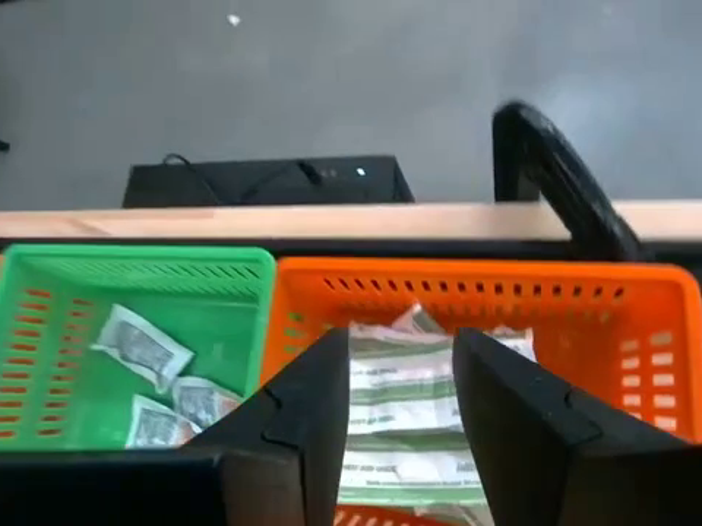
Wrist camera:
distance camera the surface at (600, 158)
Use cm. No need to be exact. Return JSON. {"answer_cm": 105}
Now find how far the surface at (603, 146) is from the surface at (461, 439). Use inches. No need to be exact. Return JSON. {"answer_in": 43}
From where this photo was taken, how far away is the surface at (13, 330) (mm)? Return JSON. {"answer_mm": 239}
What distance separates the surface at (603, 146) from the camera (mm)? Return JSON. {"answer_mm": 1056}
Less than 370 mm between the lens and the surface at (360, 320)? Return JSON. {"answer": true}
